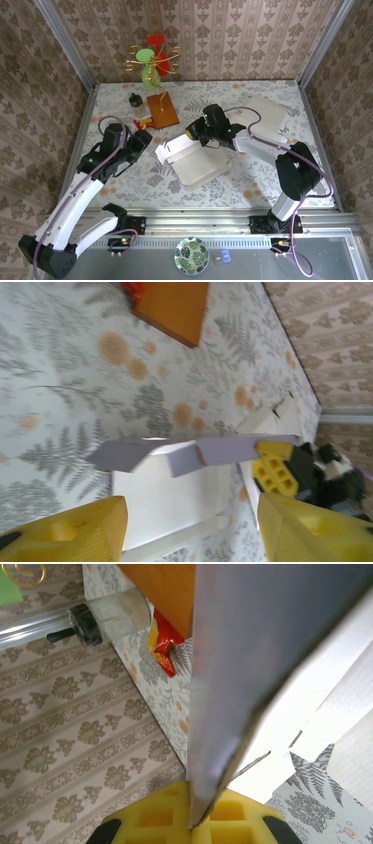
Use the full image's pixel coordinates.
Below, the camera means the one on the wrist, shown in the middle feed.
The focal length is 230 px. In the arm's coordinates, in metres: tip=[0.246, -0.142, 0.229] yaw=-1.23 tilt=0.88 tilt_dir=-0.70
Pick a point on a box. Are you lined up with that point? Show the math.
Box: pixel (175, 497)
Going straight down, the gripper lands at: (49, 449)
Gap right in the image ~ 0.177 m
Gap up in the image ~ -0.104 m
Image right, in the arm's axes = (cos(yaw), sin(yaw)) = (cos(-1.23), sin(-1.23)) = (0.334, -0.942)
Image up, in the arm's axes = (-sin(yaw), cos(yaw)) = (0.942, 0.334)
Move = gap right * image right + gap up * image up = 0.177 * (0.334, -0.942) + (-0.104) * (0.942, 0.334) = (-0.039, -0.201) m
Target = tip + move = (0.246, -0.142) + (-0.039, -0.201) = (0.207, -0.343) m
Distance to move = sqrt((-0.039)**2 + (-0.201)**2) = 0.205 m
Lined up (within 0.02 m)? 0.205 >= 0.02, so no
